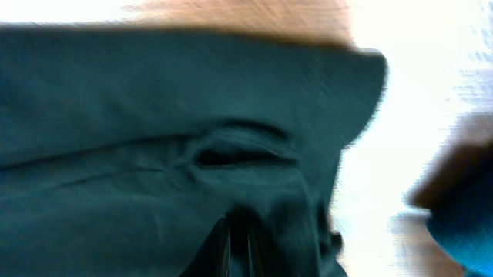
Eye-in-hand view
Need to know: does aligning with the garment @ (173, 128) require a leftward move of the jaws?
A: Yes
B: No
Answer: A: Yes
For pointing straight at the garment @ (173, 128), is the needed shift up or down in the camera frame?
A: down
B: up
Answer: B: up
find the forward offset of the garment @ (173, 128) from the fingertips along the gripper's axis
Give it in meters. No need to be exact.
Answer: 0.01 meters
